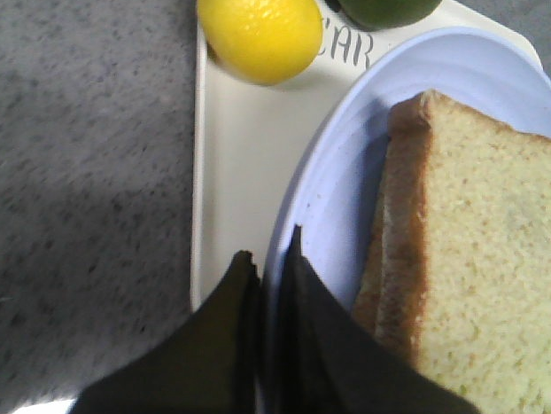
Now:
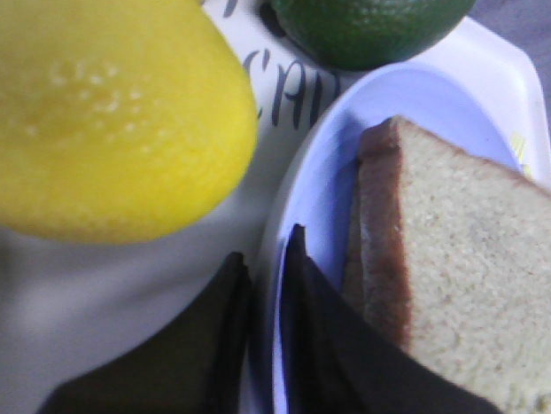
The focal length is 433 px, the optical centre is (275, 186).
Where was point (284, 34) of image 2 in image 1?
[340, 8]
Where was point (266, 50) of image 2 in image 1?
[328, 18]
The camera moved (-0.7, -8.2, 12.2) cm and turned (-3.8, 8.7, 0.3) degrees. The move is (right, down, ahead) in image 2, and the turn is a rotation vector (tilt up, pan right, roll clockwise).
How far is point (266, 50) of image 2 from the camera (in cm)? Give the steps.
In image 1: (328, 18)
Lens distortion: small
Without the rotation = (328, 18) rotated by (3.8, -8.7, -0.3) degrees = (262, -15)
Parallax in y = -15 - 50 = -65 px
Pixels from centre = -15 - 186 = -201 px
Depth = (focal length * move down - pixels from centre * move ahead) / parallax = (433 * (-8.2) - (-201) * 12.2) / (-65) = (-3550.6 - (-2452.2)) / (-65) = -1098.4 / (-65) = 16.9 cm
